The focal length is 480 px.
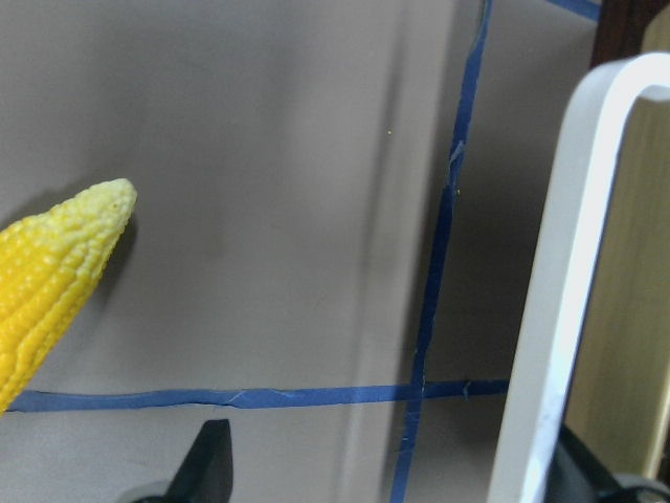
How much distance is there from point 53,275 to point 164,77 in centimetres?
9.8

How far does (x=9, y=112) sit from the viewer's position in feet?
0.65

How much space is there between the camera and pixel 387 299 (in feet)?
0.92

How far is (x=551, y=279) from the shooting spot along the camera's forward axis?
0.14 m

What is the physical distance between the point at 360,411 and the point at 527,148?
190 mm

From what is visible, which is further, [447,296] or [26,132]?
[447,296]

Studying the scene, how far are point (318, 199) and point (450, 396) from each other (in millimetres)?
156

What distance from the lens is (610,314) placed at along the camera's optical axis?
0.560 feet

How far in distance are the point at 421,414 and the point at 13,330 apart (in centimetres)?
22.5

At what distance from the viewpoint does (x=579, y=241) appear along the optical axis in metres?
0.13

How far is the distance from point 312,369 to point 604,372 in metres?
0.15

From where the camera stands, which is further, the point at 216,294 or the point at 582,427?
the point at 216,294

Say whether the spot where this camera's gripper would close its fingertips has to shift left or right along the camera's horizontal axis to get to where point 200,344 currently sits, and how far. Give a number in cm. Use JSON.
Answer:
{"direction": "left", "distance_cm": 8.2}

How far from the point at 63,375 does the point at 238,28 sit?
0.587 feet

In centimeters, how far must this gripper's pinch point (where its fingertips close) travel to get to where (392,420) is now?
14.4

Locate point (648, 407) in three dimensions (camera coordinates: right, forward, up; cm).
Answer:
(9.9, 15.5, -5.0)

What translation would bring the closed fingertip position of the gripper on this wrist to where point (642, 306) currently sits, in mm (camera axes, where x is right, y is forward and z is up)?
(89, 1, 40)

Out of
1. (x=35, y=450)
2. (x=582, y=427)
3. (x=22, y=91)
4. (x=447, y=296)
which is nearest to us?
(x=582, y=427)

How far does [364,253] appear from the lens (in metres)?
0.27

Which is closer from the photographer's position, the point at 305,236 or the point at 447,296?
the point at 305,236

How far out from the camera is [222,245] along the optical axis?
0.24 m

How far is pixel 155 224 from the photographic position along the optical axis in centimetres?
22.5

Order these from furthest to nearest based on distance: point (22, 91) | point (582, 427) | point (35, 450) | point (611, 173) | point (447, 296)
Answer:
point (447, 296) → point (35, 450) → point (22, 91) → point (582, 427) → point (611, 173)

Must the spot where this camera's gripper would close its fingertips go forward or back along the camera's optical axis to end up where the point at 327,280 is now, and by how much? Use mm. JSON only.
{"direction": "forward", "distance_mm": 103}

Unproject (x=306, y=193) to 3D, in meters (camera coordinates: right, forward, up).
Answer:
(-0.017, 0.251, 0.030)

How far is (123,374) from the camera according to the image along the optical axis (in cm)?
23.1

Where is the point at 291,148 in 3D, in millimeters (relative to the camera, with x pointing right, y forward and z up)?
(-24, 244, 51)
